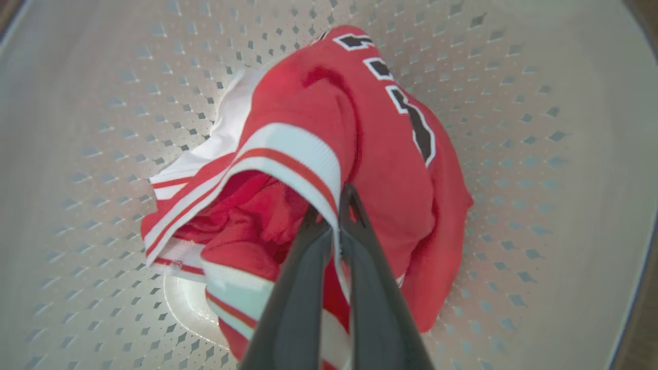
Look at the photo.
Operator: Please compare point [454, 171] and point [569, 308] and say which is nearer to the camera.
(1) point [454, 171] (2) point [569, 308]
Robot: 2
Operator: Please compare point [208, 14] and point [506, 125] and say which is nearer to the camera.
(1) point [506, 125] (2) point [208, 14]
Robot: 2
Operator: Please compare point [568, 92] and point [161, 179] and say which is nearer to the camera.
(1) point [161, 179] (2) point [568, 92]
Robot: 2
Operator: how about point [362, 16], is it farther than 8 cm from the camera
(1) Yes (2) No
Robot: 1
